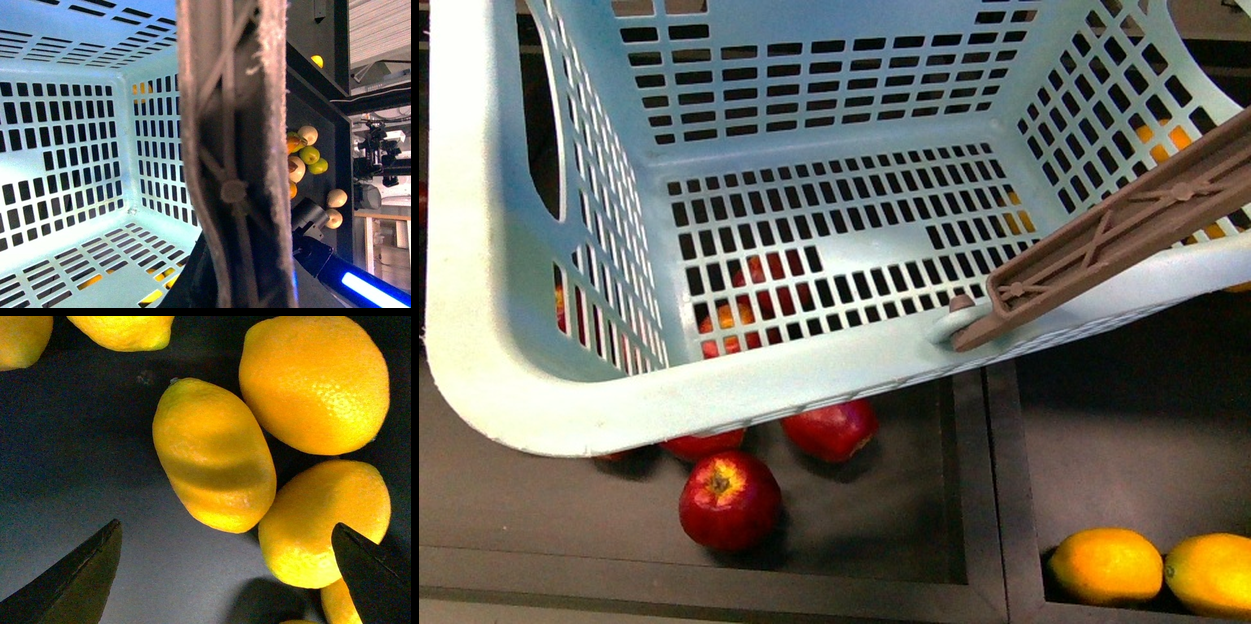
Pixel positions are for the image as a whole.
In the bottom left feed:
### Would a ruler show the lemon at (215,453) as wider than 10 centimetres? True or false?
false

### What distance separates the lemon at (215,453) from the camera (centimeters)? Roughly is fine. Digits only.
11

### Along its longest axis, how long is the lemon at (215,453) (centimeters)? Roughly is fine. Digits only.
8

